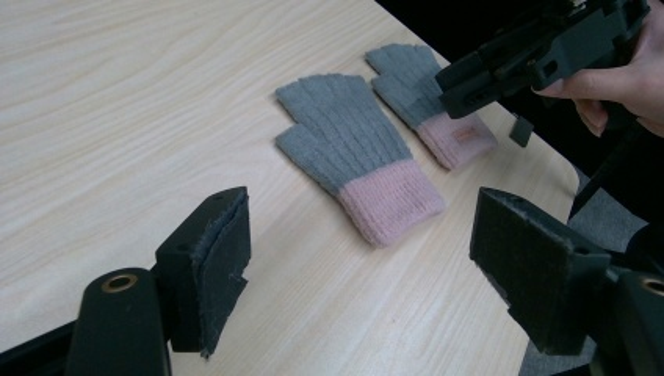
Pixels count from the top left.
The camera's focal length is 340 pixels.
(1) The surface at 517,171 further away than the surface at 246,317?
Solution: yes
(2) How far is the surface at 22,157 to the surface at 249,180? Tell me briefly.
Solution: Somewhere around 13.3 cm.
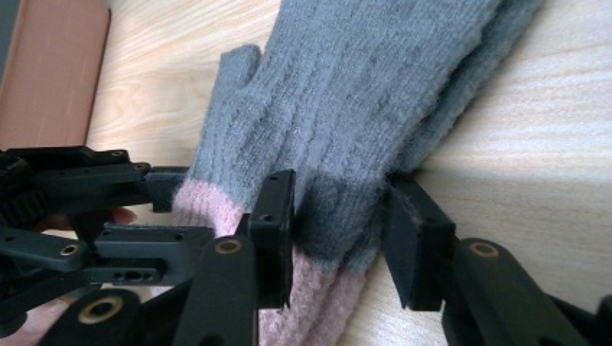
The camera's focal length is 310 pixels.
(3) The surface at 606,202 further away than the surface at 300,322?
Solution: no
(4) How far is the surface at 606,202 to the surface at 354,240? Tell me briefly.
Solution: Somewhere around 6.2 cm.
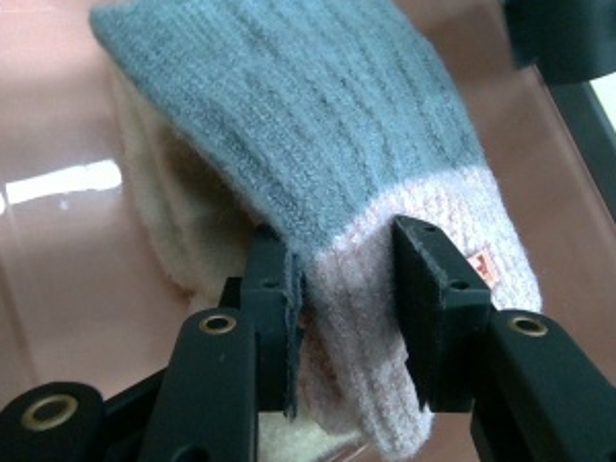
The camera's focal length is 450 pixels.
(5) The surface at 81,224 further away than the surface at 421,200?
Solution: yes
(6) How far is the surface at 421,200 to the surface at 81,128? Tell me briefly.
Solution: Somewhere around 12.9 cm.
